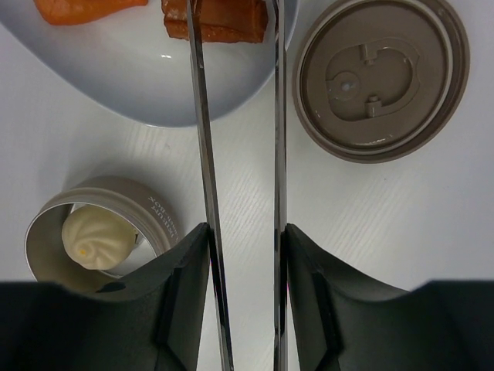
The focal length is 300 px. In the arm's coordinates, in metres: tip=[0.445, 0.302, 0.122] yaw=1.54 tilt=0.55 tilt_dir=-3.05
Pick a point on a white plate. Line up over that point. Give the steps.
White plate: pixel (120, 58)
Where the gripper would land: (257, 170)
Offset right in the image ≈ -0.098 m
Offset up in the image ≈ 0.086 m
Image right, in the arm's axes = (cos(yaw), sin(yaw)) = (cos(1.54), sin(1.54)) = (0.031, 1.000)
Image up, in the arm's axes = (-sin(yaw), cos(yaw)) = (-1.000, 0.031)
Move = offset right * image right + offset up * image up = -0.098 * (0.031, 1.000) + 0.086 * (-1.000, 0.031) = (-0.089, -0.095) m
Target = tip + move = (0.445, 0.302) + (-0.089, -0.095) = (0.356, 0.207) m
Length of the move = sqrt((-0.089)^2 + (-0.095)^2) = 0.130 m
Already lined up (within 0.02 m)? 0.130 >= 0.02, so no
